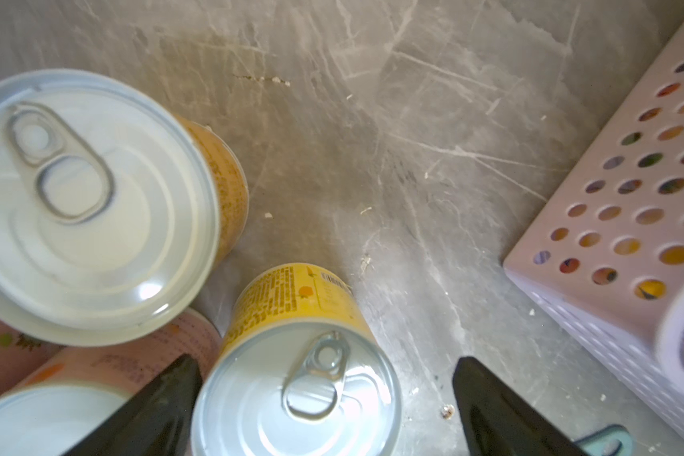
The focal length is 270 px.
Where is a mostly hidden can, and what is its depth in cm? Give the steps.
Pixel: (300, 397)
Opposite edges: (216, 364), (391, 364)
Apparent span = 391 − 216 = 175 px
Actual span ≈ 6.1 cm
Depth = focal length × actual span ÷ apparent span = 270 × 6.1 ÷ 175 = 9.4 cm
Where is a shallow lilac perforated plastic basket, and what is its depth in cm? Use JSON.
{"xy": [607, 258], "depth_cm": 11.4}
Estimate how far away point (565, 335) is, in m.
0.18
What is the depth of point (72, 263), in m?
0.08
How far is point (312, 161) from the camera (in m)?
0.14
